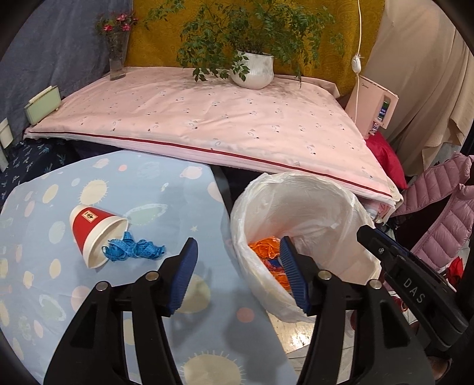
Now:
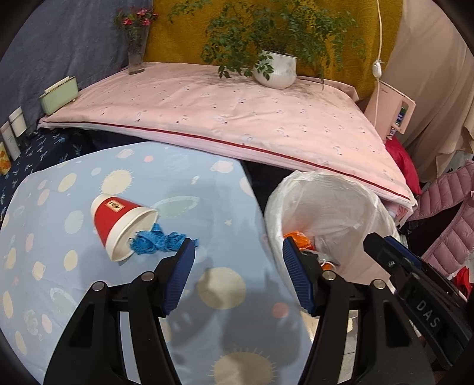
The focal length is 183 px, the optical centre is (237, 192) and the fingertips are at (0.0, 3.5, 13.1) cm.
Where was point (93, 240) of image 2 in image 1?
[74, 249]
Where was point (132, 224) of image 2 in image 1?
[105, 233]
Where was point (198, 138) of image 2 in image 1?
[167, 145]
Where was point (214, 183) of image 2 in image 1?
[182, 189]
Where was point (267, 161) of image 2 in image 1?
[236, 164]
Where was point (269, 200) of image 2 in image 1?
[235, 205]
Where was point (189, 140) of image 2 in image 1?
[159, 147]
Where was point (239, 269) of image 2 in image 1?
[204, 275]
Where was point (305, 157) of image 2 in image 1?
[274, 158]
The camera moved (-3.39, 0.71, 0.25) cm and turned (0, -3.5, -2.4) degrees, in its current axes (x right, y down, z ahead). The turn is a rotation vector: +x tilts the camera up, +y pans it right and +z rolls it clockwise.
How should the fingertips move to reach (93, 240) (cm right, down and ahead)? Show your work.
Same point in image 1: (74, 249)
Lens distortion: too large to triangulate
Depth by eye: about 19.4 cm
Right of the camera: about -20.6 cm
Down from the camera: about 6.9 cm
Offset = (right, down, depth) - fingertips = (-20.6, 6.9, 19.4) - (0.0, 3.5, 13.1) = (-20.6, 3.4, 6.3) cm
Is that point where the fingertips would close? no
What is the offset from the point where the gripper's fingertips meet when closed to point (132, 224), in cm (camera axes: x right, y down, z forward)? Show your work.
Same point in image 1: (105, 233)
Lens distortion: too large to triangulate
Depth by eye: about 18.6 cm
Right of the camera: about -12.3 cm
Down from the camera: about 3.8 cm
Offset = (right, down, depth) - fingertips = (-12.3, 3.8, 18.6) - (0.0, 3.5, 13.1) = (-12.3, 0.3, 5.5) cm
Is that point where the fingertips would close? no
